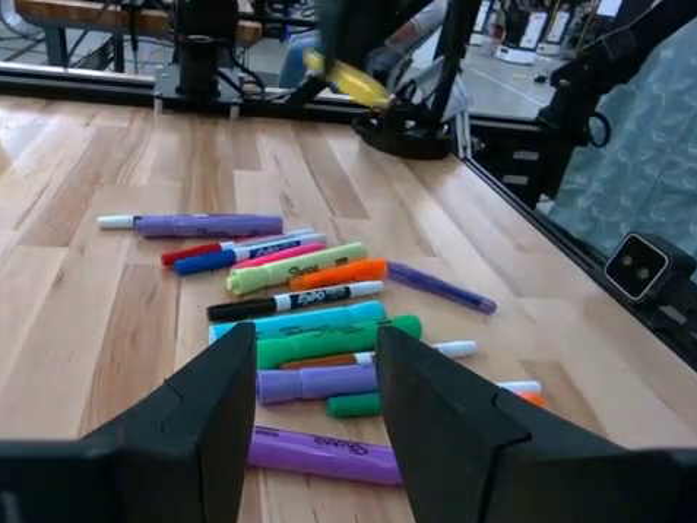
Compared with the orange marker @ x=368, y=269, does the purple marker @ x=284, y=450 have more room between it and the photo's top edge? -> yes
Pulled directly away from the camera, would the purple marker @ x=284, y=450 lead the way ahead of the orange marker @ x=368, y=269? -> no
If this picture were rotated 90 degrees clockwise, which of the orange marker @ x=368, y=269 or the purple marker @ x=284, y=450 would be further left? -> the purple marker
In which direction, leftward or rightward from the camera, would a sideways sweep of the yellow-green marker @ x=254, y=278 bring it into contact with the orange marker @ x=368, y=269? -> rightward
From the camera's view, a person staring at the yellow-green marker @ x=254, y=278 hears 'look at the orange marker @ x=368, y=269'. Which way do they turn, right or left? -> right
